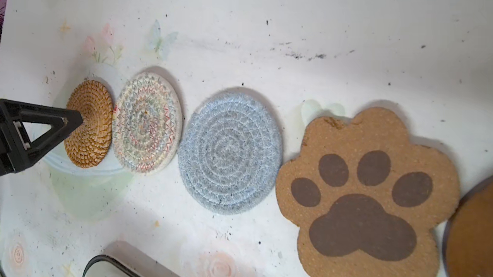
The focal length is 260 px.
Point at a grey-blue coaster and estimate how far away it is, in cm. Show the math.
Pixel: (230, 154)
Endpoints: (211, 210), (250, 96)
Apparent size = sqrt((250 - 211)^2 + (210 - 96)^2) = 120 px
Real size ≈ 10.5 cm
Distance from the camera = focal length * real size / apparent size = 260 * 10.5 / 120 = 22.8 cm
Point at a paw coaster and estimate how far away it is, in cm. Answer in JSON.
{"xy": [367, 189], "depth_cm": 18.5}
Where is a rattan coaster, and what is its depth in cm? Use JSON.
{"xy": [88, 142], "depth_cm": 33.3}
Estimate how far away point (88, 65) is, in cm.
35.0
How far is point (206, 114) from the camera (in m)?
0.25
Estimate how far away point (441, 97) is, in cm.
17.2
